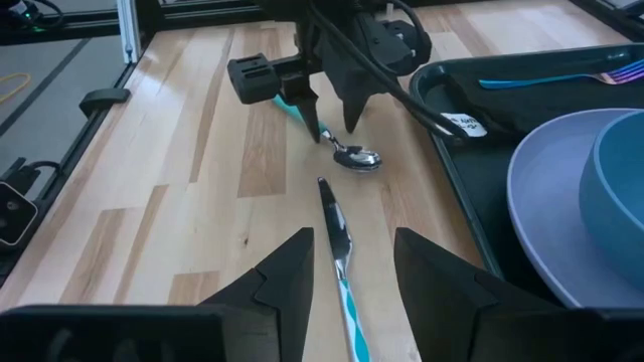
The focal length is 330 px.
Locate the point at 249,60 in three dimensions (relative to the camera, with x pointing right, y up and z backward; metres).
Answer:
(-0.062, 0.103, -0.275)

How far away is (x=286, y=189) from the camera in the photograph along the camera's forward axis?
0.31 m

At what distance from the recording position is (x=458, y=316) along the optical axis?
0.215 feet

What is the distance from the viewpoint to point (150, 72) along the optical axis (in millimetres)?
476

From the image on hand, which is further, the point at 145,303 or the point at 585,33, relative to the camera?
the point at 585,33

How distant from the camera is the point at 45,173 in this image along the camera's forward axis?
338 millimetres

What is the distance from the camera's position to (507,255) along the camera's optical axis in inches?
9.58

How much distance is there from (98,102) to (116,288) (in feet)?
0.93

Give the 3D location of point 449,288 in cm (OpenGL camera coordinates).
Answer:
(2.7, -2.2, -6.9)

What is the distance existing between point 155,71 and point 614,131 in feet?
1.74

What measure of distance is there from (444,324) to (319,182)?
0.24 meters

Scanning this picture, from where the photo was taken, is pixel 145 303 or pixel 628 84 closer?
pixel 145 303

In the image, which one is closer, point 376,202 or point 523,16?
point 376,202

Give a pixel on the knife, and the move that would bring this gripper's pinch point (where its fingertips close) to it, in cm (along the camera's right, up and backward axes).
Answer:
(337,250), offset (0.1, -3.5, -15.2)

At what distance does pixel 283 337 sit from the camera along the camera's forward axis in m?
0.06

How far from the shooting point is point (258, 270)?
73mm

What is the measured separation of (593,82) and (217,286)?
1.529 ft

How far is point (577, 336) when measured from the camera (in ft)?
0.13
